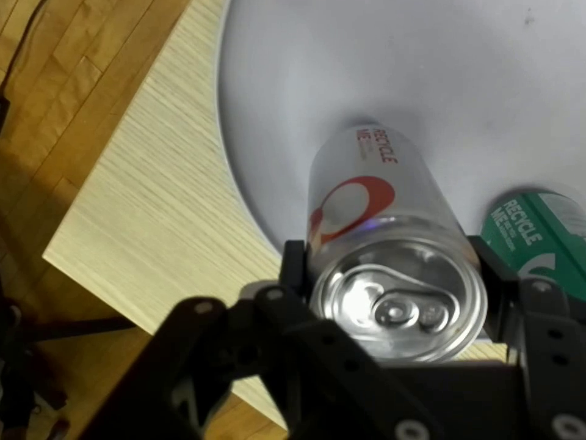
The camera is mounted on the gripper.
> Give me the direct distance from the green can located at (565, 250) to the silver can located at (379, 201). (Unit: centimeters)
They're about 8.7 centimeters apart.
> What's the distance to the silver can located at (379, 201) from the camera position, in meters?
About 0.148 meters.
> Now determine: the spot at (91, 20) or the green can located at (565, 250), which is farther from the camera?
The spot at (91, 20) is the farther one.
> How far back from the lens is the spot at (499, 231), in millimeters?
Maybe 216 millimeters.
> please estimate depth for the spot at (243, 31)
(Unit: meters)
It's 0.216 meters away.
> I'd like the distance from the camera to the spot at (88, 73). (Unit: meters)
1.035 meters, roughly.
